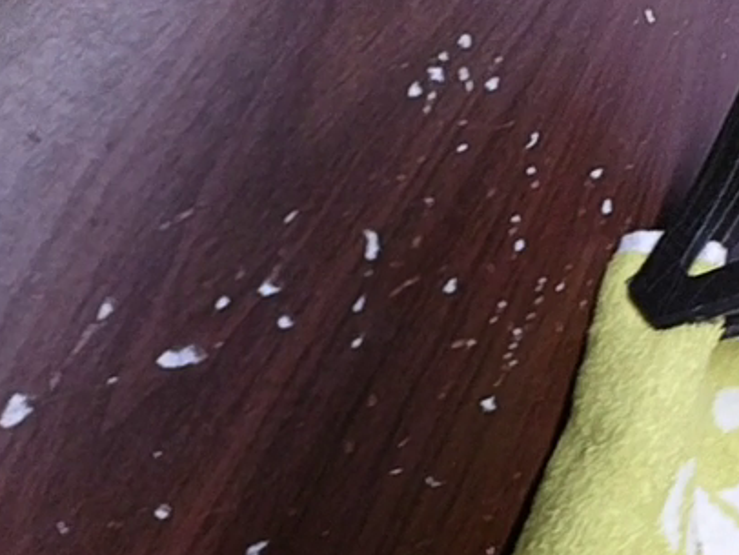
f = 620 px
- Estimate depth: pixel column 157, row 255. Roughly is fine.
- About 4 inches.
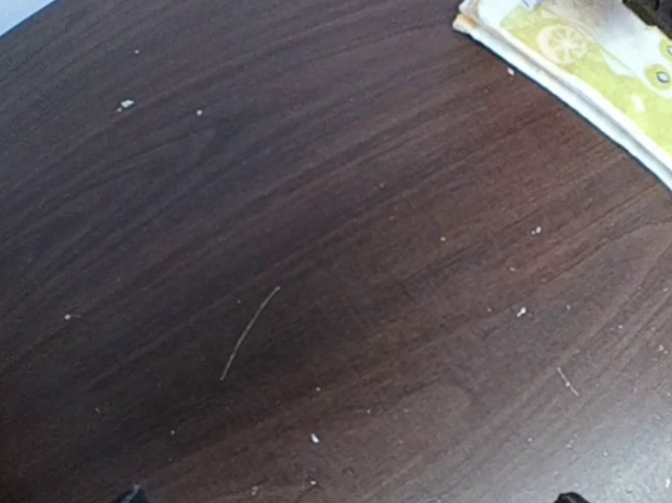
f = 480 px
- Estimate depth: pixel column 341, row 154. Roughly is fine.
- About 10 inches.
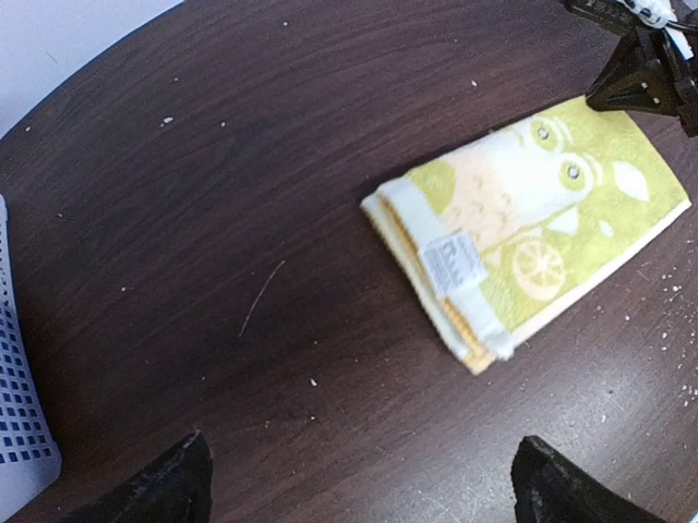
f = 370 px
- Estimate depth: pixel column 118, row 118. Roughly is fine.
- About 10 inches.
